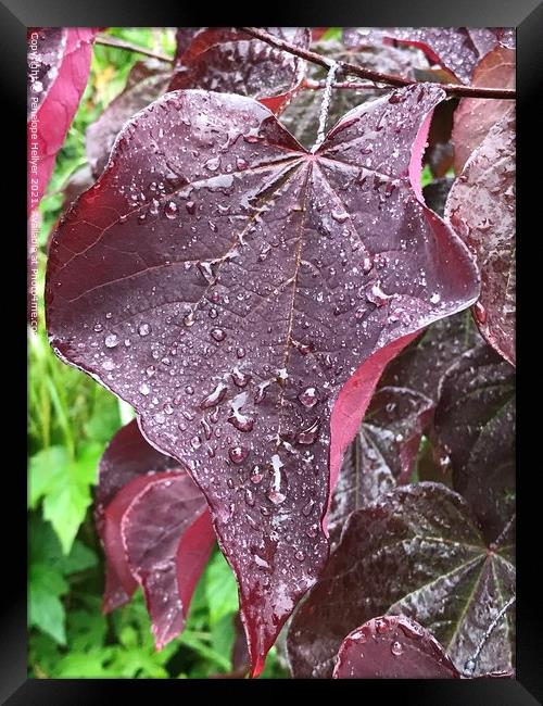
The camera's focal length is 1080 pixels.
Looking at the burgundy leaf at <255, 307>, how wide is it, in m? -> 0.079 m
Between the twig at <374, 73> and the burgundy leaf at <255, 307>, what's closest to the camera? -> the burgundy leaf
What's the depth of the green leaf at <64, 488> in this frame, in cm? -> 45.3 cm
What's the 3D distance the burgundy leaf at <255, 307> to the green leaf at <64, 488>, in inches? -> 10.8 in
